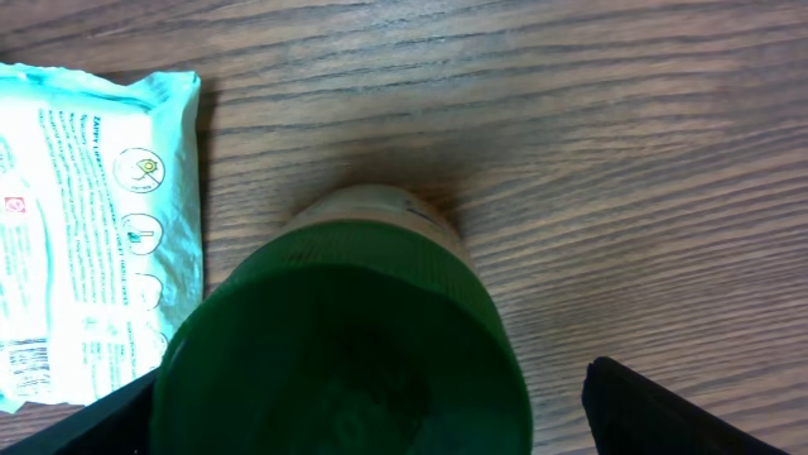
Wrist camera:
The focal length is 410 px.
| lateral gap from the jaws to the green lid | Left by 0.9 cm |
| Vertical end effector aim correction toward the green lid (wrist cam) | Up |
